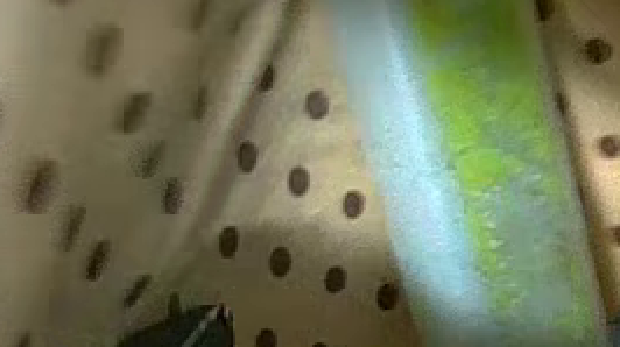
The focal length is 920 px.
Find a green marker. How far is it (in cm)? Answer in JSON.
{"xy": [451, 203], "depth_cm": 10.4}
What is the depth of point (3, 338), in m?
0.068
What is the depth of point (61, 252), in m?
0.073
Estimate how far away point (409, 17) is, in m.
0.102
